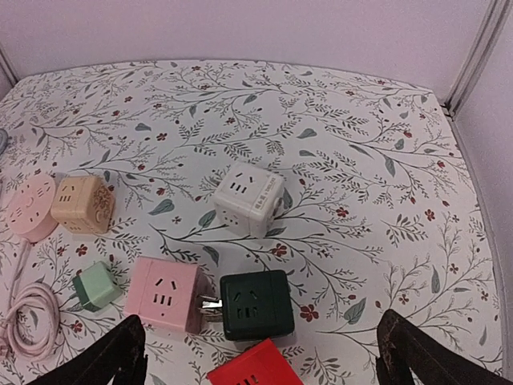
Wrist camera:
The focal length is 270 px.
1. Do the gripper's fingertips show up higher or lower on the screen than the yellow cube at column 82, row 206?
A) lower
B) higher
A
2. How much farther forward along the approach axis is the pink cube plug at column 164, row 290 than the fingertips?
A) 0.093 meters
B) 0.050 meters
A
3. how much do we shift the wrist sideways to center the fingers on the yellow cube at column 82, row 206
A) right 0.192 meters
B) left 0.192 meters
B
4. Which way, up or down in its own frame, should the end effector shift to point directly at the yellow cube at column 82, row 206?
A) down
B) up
A
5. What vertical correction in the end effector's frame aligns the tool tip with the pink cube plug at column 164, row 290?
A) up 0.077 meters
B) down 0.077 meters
B
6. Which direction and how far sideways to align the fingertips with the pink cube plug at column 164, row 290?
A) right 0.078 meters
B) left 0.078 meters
B
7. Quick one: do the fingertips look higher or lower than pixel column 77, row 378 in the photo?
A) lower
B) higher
B
